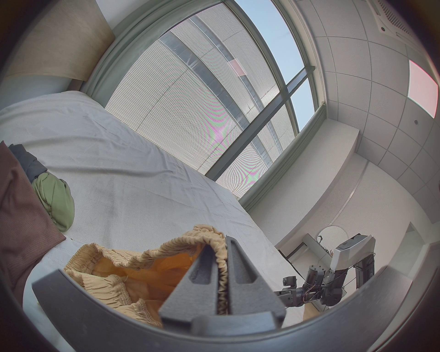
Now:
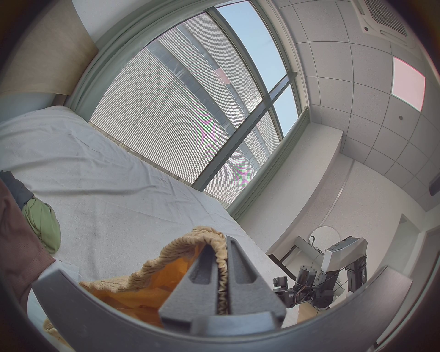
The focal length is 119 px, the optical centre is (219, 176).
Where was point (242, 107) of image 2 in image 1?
[256, 100]
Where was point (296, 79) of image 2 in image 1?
[314, 74]
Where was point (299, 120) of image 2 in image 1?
[315, 116]
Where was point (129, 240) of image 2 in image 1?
[148, 220]
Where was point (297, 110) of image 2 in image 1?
[314, 105]
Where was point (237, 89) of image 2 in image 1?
[251, 81]
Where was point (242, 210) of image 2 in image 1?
[253, 203]
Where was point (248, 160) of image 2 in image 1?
[260, 154]
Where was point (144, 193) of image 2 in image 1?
[161, 177]
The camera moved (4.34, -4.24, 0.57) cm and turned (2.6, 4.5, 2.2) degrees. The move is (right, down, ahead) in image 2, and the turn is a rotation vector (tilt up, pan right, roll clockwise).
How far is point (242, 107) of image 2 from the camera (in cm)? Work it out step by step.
Same point in image 1: (256, 100)
Lens distortion: too large to triangulate
Estimated depth ≈ 144.0 cm
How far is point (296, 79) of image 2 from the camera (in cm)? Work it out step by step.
Same point in image 1: (314, 74)
Lens distortion: too large to triangulate
Estimated depth ≈ 158.8 cm
